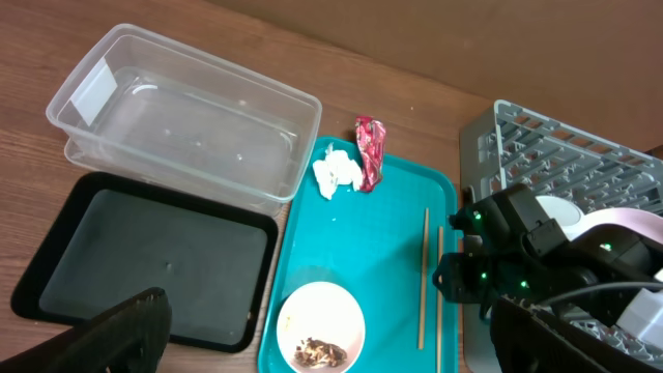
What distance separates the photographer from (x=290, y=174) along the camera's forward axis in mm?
556

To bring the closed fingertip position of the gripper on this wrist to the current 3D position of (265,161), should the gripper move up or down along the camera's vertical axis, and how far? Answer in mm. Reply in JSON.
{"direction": "up", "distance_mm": 78}

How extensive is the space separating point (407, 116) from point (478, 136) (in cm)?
14.6

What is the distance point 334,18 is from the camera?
667 mm

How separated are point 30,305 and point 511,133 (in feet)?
2.750

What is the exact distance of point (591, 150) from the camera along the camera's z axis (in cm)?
74.7

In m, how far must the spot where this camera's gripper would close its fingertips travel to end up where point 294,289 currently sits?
0.423

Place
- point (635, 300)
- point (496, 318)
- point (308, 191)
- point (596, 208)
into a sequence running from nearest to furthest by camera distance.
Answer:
point (496, 318) < point (635, 300) < point (308, 191) < point (596, 208)

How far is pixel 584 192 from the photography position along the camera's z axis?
2.474 ft

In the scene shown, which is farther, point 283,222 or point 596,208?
point 596,208

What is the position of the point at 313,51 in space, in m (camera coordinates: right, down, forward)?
(-0.041, -0.283, 0.699)

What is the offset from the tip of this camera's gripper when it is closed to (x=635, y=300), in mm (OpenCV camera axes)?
(245, 58, 173)

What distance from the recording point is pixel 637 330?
0.887 ft

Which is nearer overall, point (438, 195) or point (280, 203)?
point (280, 203)

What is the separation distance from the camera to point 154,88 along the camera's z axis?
0.549 m

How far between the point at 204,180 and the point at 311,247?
194mm

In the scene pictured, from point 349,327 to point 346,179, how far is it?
0.775ft

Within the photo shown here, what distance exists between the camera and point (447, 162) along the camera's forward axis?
0.694m

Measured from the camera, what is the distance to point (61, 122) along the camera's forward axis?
1.288 ft

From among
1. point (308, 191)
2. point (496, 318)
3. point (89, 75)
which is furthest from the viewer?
point (308, 191)

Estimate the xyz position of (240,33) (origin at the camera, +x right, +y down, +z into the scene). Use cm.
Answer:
(-18.1, -30.2, 65.7)

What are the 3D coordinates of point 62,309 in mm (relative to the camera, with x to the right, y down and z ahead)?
(-327, 147, 403)

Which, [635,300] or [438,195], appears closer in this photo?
[635,300]

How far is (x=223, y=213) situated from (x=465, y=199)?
0.453m

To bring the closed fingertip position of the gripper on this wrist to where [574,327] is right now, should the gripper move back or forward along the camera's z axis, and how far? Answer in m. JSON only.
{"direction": "back", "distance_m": 0.024}

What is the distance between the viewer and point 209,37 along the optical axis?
2.069 feet

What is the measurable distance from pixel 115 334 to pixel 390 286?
510 millimetres
